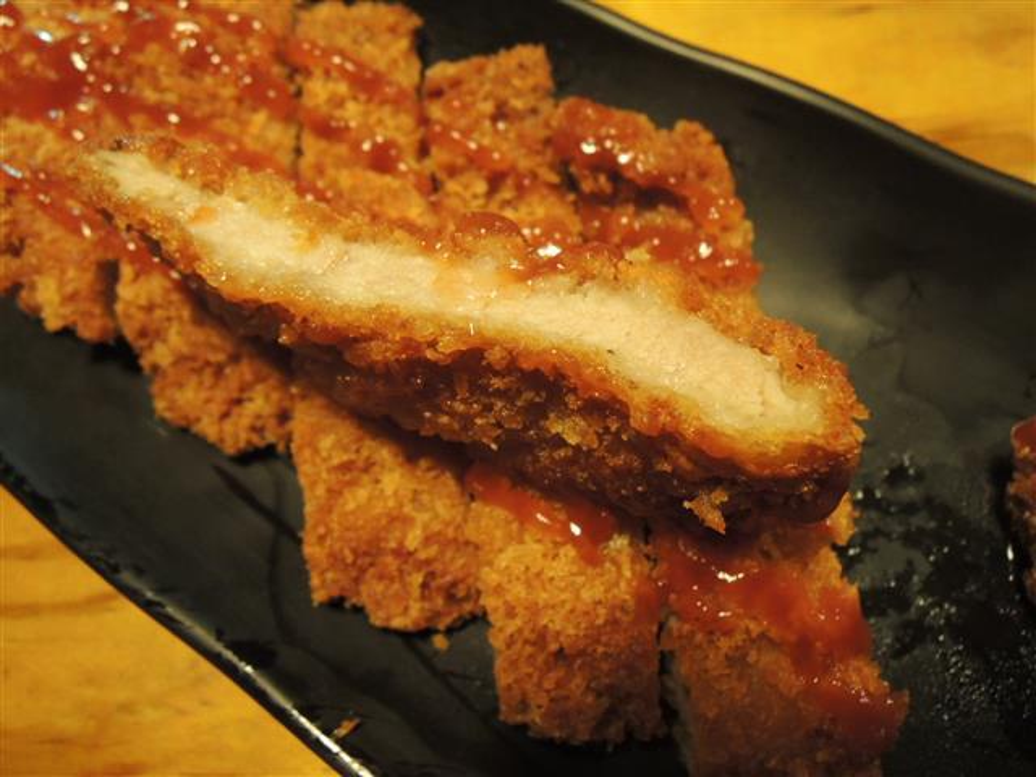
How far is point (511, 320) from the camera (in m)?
0.116
